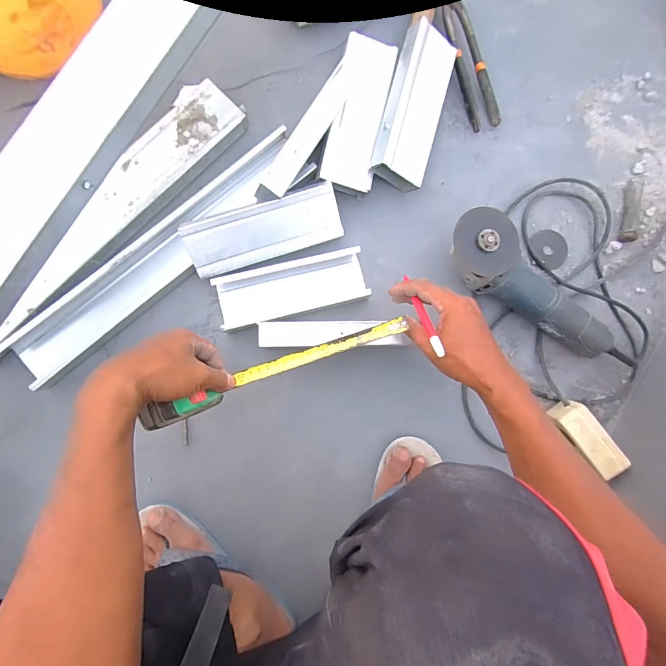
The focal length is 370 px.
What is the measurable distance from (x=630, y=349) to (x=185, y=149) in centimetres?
73.4

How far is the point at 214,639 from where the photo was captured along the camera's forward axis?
0.341 metres

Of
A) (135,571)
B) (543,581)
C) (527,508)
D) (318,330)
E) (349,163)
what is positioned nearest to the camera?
(543,581)

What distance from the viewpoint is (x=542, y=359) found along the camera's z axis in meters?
0.566

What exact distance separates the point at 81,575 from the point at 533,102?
80.2cm

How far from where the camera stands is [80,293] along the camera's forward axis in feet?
1.695

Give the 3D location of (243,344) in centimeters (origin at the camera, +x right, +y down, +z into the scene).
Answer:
(-13.3, 1.7, 54.7)

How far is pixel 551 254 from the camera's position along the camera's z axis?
0.583 meters

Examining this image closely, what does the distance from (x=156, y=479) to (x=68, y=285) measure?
0.296 metres

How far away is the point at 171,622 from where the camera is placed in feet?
1.201

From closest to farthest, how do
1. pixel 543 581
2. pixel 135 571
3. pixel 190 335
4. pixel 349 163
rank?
1. pixel 543 581
2. pixel 135 571
3. pixel 190 335
4. pixel 349 163

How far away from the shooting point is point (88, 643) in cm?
21.7

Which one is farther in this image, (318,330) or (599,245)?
(599,245)

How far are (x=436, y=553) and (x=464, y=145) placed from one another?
60.8 cm

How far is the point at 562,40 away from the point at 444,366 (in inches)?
24.45

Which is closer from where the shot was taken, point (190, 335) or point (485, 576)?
point (485, 576)

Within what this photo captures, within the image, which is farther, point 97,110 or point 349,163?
point 349,163

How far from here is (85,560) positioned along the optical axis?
0.233 meters

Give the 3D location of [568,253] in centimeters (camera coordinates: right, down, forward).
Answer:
(37.6, -12.7, 58.8)

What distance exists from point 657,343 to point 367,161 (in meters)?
0.541

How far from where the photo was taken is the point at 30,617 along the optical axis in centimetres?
21.0

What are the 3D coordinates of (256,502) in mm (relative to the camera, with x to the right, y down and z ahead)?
(-113, 251, 546)

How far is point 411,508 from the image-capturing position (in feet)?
0.588
